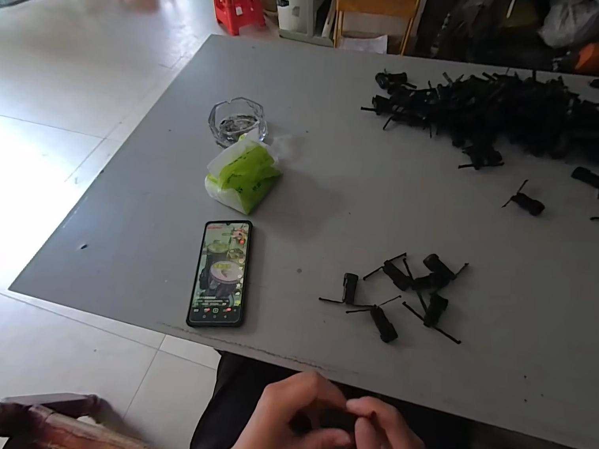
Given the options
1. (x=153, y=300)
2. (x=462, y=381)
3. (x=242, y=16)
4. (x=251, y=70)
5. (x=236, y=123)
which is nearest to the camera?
(x=462, y=381)

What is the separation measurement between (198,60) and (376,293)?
0.726 m

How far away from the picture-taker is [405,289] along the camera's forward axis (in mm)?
403

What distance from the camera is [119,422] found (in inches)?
31.79

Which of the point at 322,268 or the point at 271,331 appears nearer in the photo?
the point at 271,331

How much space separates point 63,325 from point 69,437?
622 mm

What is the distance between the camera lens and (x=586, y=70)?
1428 mm

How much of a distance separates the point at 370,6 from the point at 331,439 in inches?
75.33

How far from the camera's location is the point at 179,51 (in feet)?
6.033

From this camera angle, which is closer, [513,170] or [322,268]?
[322,268]

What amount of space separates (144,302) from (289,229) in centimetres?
31.7

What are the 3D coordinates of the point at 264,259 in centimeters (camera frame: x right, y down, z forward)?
(-5.7, 5.6, 43.9)

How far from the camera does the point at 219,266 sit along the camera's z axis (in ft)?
1.380

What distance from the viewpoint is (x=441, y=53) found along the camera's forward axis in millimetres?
1684

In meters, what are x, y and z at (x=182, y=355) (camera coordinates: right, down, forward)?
(-0.392, 0.439, 0.900)

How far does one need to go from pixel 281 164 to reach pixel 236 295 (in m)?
0.270

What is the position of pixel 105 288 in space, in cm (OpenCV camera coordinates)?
(-33.1, 11.0, 45.9)

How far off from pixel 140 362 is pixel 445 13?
2.228 meters

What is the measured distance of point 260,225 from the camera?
18.31 inches

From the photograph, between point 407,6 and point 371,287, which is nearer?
point 371,287

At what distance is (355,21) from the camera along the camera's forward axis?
1683 millimetres

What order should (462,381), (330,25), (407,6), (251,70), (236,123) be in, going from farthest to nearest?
(330,25) → (407,6) → (251,70) → (236,123) → (462,381)

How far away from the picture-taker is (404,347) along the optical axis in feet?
1.200
